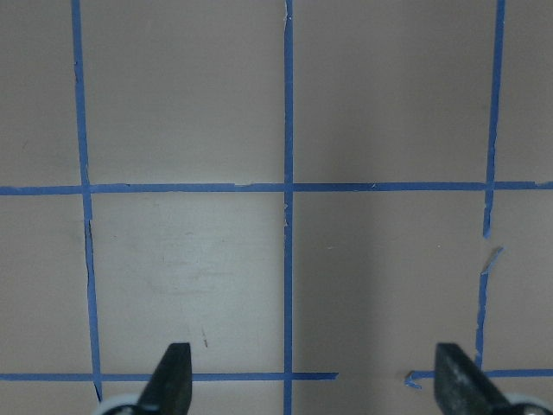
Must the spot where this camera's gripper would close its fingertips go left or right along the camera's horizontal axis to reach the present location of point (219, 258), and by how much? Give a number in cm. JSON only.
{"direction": "left", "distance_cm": 8.7}

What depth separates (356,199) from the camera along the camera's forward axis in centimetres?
48.2

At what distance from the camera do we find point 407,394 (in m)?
0.513

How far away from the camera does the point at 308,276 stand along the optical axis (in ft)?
1.617

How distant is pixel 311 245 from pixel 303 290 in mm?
57

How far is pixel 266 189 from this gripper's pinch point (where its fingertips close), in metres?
0.330

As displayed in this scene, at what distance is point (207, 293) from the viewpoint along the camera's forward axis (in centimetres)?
49.4

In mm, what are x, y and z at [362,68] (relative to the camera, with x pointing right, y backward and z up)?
(95, -463, 160)

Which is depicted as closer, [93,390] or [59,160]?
[59,160]

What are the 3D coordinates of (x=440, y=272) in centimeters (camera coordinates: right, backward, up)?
(19.8, -49.4, -8.1)

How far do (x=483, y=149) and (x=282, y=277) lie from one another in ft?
0.940

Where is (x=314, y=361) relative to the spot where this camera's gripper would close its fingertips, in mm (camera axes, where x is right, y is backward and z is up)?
(32, -346, -138)

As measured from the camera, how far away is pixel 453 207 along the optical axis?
48.4 centimetres

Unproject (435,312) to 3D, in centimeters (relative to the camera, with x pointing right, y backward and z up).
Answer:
(19.5, -50.0, -13.2)

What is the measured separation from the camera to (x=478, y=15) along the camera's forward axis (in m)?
0.457

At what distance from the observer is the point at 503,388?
0.513 meters

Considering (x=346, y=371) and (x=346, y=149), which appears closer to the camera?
(x=346, y=149)

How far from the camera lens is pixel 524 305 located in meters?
0.500

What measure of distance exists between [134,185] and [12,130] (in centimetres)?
15.5

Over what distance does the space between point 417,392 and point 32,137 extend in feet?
1.866

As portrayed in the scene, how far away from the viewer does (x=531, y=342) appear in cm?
50.6

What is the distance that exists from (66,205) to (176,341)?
0.702 ft

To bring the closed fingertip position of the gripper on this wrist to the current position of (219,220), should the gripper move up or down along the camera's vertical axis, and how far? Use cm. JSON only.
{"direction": "up", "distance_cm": 4.3}

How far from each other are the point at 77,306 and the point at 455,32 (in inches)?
22.01
